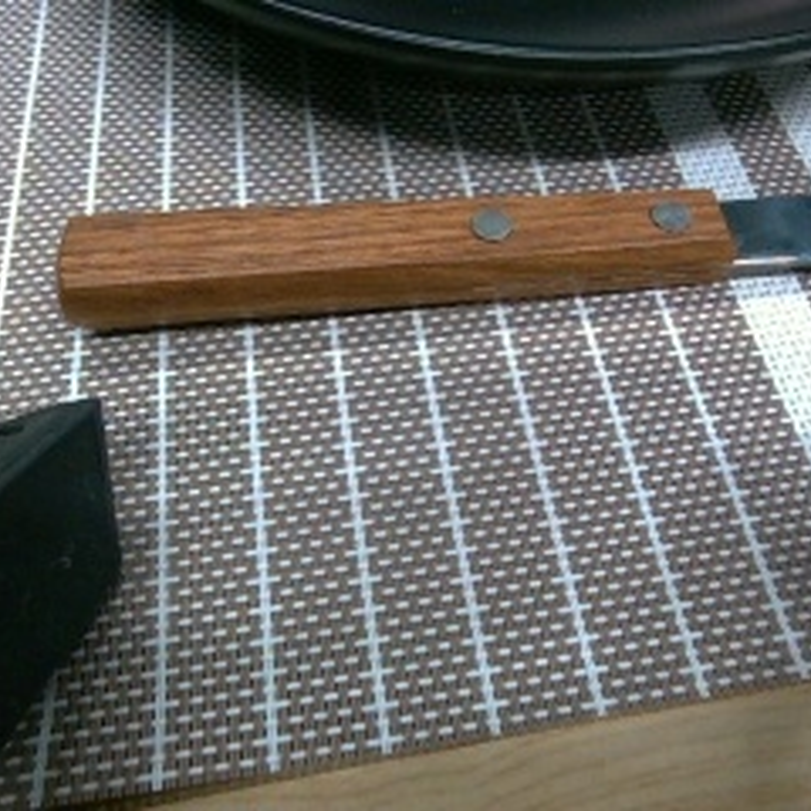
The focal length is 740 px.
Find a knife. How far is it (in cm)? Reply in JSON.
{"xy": [309, 261], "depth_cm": 10.4}
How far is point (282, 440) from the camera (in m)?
0.10
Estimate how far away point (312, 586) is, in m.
0.09
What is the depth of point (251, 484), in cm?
10.0
